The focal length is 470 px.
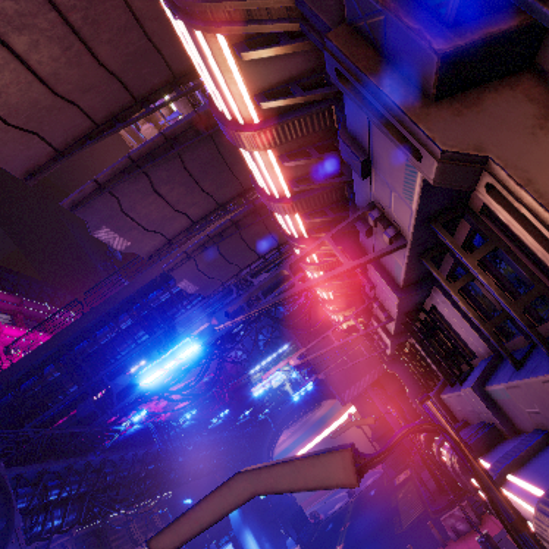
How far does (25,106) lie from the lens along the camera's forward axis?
24.4 feet

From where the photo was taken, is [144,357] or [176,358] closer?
[176,358]

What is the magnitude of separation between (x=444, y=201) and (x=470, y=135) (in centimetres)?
198

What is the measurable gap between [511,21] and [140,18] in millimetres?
6741

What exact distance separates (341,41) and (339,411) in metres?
79.7

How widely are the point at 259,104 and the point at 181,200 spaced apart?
321 inches

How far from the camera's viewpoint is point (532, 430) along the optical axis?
5.65 m

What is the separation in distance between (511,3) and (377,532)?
125 ft

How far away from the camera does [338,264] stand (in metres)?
9.56

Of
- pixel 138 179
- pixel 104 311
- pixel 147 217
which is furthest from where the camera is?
pixel 104 311

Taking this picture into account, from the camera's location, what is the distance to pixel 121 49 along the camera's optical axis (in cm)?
743

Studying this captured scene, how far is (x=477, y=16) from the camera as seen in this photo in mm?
1999

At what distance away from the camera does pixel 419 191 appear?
12.4ft

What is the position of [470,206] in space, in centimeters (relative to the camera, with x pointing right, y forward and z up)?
(189, 440, 68)

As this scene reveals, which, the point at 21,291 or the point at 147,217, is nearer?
the point at 147,217

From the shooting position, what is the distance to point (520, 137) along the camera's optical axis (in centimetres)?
221

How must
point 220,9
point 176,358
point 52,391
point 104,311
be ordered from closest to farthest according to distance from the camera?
point 220,9 < point 176,358 < point 104,311 < point 52,391

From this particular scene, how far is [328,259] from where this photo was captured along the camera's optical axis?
8873 millimetres

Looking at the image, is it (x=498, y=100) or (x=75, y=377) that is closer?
(x=498, y=100)

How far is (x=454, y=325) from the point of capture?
7462 millimetres

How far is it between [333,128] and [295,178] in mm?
1029

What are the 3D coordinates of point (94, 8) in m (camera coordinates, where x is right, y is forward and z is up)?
(-2.68, 6.62, 3.99)

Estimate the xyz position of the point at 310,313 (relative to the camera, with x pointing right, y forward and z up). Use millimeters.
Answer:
(2128, 27878, -2047)
